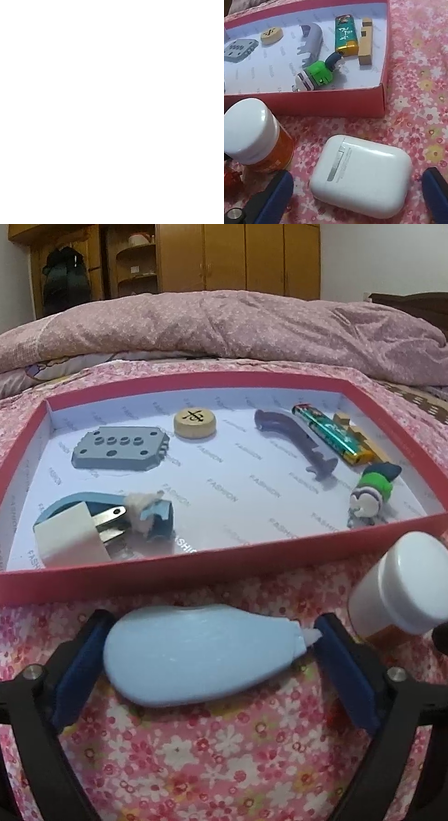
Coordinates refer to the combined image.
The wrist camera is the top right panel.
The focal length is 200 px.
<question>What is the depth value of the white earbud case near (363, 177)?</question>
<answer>About 106 mm</answer>
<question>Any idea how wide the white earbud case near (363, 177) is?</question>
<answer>About 53 mm</answer>
